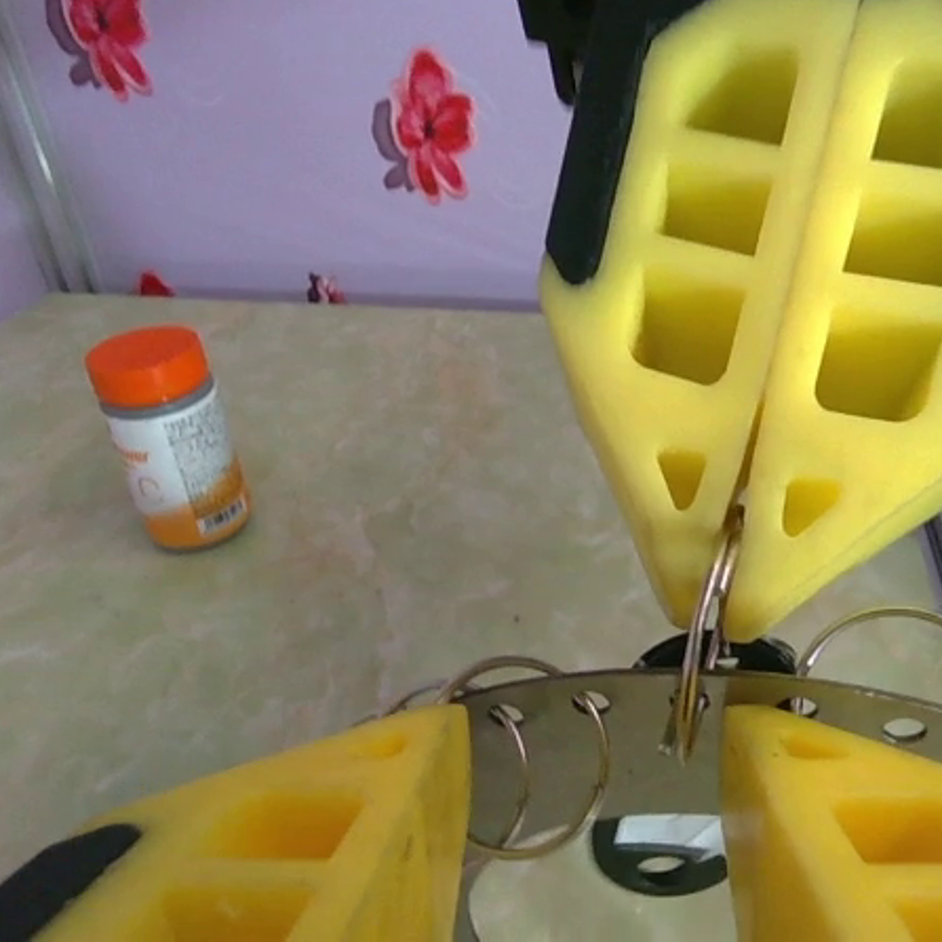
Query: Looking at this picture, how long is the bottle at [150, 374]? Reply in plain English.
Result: The physical length of the bottle at [150, 374] comes to roughly 11.5 centimetres.
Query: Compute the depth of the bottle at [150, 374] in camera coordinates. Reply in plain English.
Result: Measured from the camera, the bottle at [150, 374] is 38.2 centimetres away.
